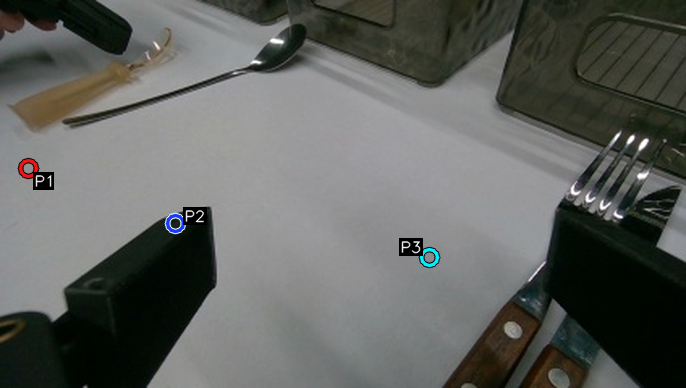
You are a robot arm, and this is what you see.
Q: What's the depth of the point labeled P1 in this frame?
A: roughly 0.219 metres
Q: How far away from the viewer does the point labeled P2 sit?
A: roughly 0.078 metres
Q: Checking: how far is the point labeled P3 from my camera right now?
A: roughly 0.151 metres
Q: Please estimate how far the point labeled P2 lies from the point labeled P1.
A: roughly 0.214 metres
